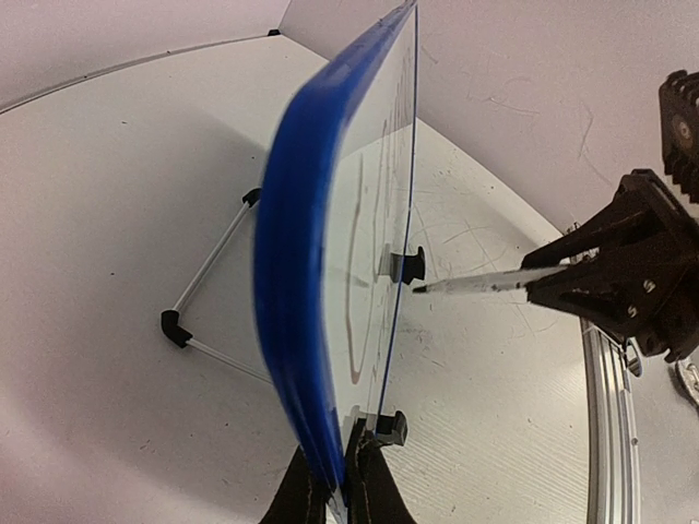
Range to pixel (91, 450)?
14.8 cm
Not the pixel distance, the real one: how far is pixel (434, 248) from pixel (365, 499)?
36.0 cm
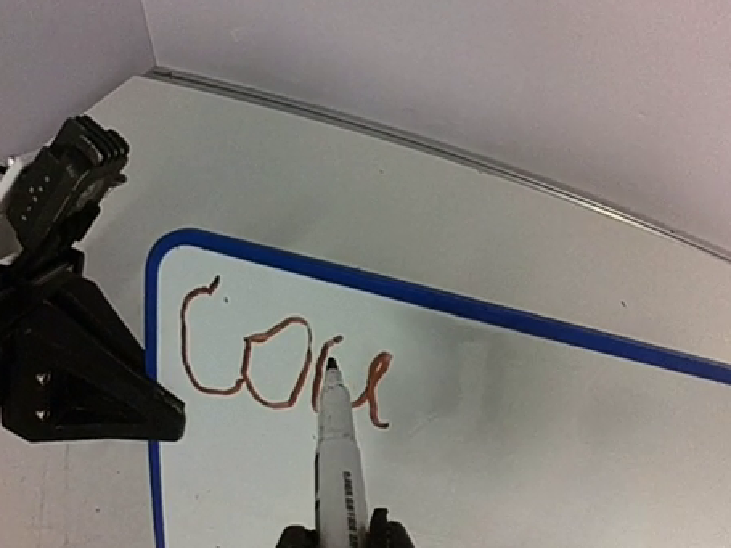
Range to pixel (291, 130)?
58.6 cm
Not the pixel distance, the real one: how far is pixel (497, 513) from pixel (93, 349)?
17.5 cm
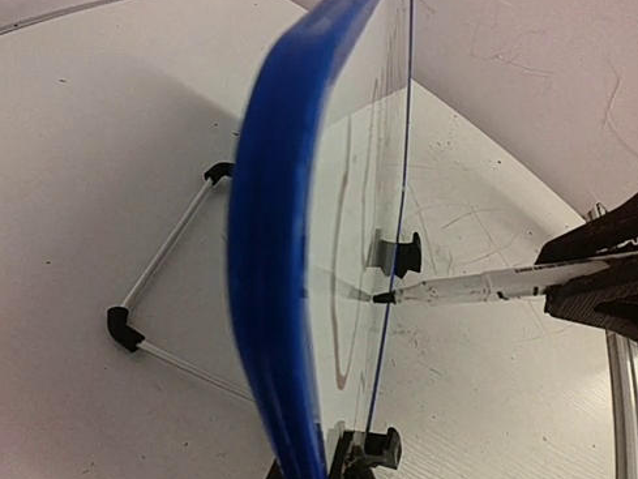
Range to pixel (556, 423)?
32.1 cm
Not the pixel distance, the real one: how far is pixel (58, 34) from pixel (444, 384)?
45.7 cm
